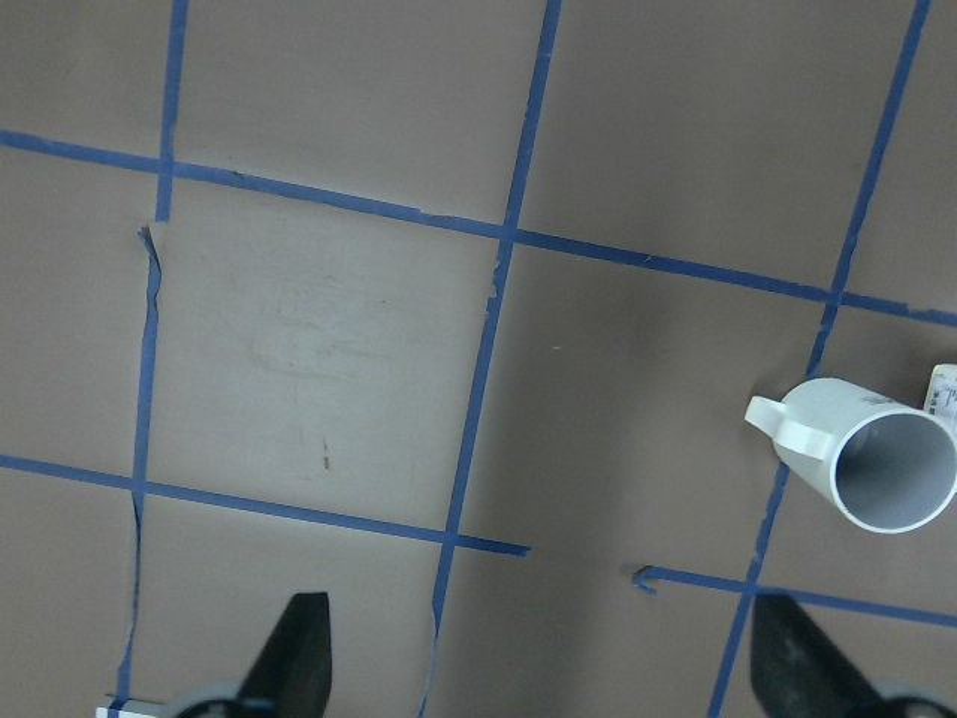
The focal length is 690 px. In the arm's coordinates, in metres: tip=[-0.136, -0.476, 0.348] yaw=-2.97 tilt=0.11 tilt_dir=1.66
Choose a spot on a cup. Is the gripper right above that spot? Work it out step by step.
Cup: pixel (878, 456)
Spot straight below the gripper: (503, 339)
Gap right in the picture ~ 0.267 m
Gap up in the picture ~ -0.083 m
Picture right, in the arm's axes = (cos(yaw), sin(yaw)) = (cos(-2.97), sin(-2.97)) = (-0.985, -0.171)
Picture up, in the arm's axes = (-sin(yaw), cos(yaw)) = (0.171, -0.985)
Move = gap right * picture right + gap up * picture up = 0.267 * (-0.985, -0.171) + (-0.083) * (0.171, -0.985) = (-0.277, 0.036) m
Goal = tip + move = (-0.136, -0.476) + (-0.277, 0.036) = (-0.413, -0.440) m
Distance to move = sqrt((-0.277)**2 + 0.036**2) = 0.279 m
Lined up (within 0.02 m)? 0.279 >= 0.02, so no
